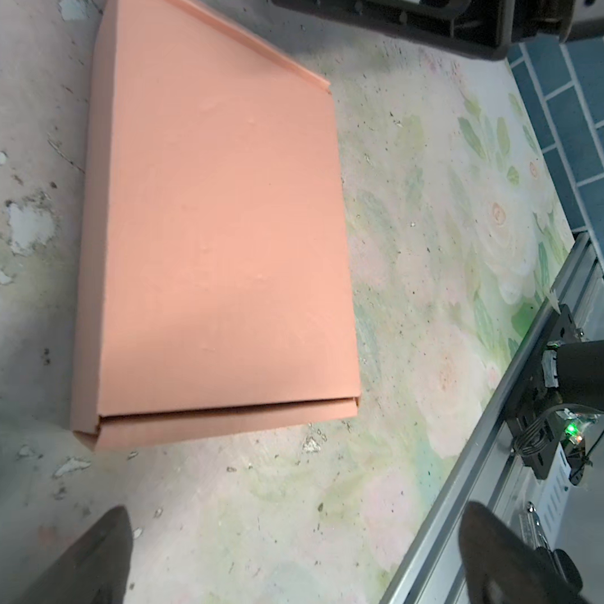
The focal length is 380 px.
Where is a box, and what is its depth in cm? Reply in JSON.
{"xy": [215, 321], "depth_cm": 12.8}
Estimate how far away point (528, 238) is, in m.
0.436
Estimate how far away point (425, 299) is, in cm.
28.4
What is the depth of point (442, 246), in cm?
31.5
